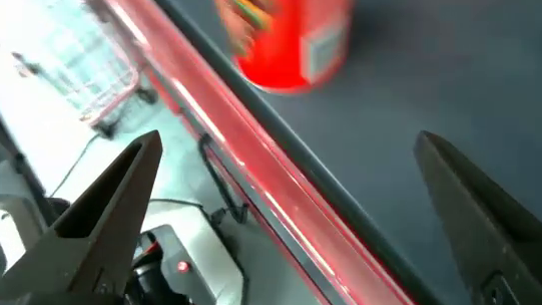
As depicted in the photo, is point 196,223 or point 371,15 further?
point 196,223

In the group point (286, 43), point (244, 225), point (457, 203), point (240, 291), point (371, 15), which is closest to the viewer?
point (457, 203)

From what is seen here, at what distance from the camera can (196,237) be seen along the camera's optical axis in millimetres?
925

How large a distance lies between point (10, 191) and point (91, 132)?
108.9 centimetres

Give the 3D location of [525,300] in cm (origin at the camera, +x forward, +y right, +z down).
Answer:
(7.1, 5.4, 3.1)

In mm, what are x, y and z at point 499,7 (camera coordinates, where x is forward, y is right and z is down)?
(191, 130, -83)

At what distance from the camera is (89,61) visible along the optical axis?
1423mm

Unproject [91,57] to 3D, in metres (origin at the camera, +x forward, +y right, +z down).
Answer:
(1.430, -0.797, -0.420)

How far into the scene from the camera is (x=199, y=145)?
1218 mm

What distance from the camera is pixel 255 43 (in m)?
0.149

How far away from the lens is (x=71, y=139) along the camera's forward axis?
1.348 meters

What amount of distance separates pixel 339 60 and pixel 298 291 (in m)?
0.958

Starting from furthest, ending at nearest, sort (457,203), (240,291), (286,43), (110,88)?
(110,88) > (240,291) > (286,43) > (457,203)

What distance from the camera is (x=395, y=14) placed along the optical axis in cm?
19.7

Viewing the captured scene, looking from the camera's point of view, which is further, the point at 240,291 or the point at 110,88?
the point at 110,88

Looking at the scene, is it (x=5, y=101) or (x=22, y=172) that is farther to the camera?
(x=5, y=101)

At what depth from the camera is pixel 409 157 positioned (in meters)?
0.166

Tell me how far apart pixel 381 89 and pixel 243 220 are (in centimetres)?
95.3

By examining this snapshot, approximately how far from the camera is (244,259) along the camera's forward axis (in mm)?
1052

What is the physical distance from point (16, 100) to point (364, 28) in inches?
68.53

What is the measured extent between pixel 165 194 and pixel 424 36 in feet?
3.747

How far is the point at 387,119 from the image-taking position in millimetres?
174

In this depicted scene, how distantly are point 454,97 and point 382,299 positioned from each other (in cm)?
10.9
